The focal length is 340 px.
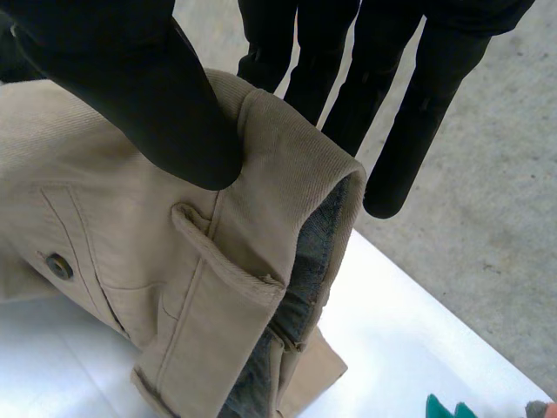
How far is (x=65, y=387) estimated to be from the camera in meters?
0.224

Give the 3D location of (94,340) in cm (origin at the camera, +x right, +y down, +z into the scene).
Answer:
(-13.4, 10.0, 25.2)

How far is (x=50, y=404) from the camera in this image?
0.215m

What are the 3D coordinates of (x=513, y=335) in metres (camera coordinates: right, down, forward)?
(0.408, 0.222, 0.583)

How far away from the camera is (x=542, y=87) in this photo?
505 millimetres

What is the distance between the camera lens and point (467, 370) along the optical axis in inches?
19.33

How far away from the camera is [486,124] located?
54.9 cm

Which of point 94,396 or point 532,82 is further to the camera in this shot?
point 532,82

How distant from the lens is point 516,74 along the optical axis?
516 mm

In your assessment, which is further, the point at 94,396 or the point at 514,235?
the point at 514,235

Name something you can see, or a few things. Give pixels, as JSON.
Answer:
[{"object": "waistband", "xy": [287, 148]}, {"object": "small button", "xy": [58, 266]}]

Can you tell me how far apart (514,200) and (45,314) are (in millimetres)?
638

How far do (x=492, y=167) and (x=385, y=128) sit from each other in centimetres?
18.6

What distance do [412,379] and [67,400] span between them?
0.362m

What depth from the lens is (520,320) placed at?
0.574 m

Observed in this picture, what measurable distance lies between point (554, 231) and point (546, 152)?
12.3cm

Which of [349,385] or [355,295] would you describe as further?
[355,295]

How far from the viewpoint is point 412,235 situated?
63.9 centimetres
